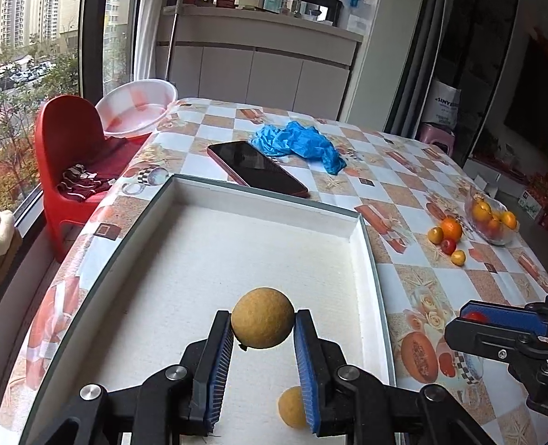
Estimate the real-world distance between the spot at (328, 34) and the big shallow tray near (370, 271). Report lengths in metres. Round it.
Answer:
Estimated: 1.61 metres.
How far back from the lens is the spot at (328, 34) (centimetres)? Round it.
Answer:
137 centimetres.
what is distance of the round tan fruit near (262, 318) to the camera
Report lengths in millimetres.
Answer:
It's roughly 104 millimetres from the lens.
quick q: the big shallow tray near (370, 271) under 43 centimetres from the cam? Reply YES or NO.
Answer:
YES
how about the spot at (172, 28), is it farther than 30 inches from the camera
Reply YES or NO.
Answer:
YES
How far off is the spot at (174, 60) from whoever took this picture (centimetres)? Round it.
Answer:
Close to 138 centimetres.
